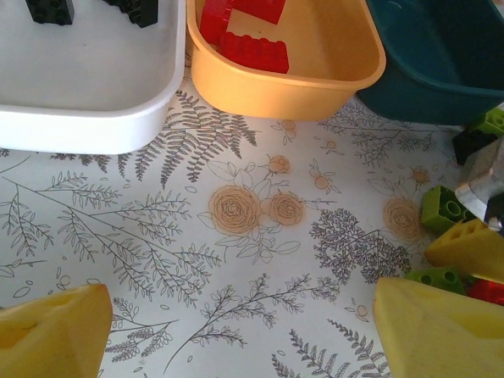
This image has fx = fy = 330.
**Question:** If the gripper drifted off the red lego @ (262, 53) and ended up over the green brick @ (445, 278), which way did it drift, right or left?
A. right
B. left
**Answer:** A

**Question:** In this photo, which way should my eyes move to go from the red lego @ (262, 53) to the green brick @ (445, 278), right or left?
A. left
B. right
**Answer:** B

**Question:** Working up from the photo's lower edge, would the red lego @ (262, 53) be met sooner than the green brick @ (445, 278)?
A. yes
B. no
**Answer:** B

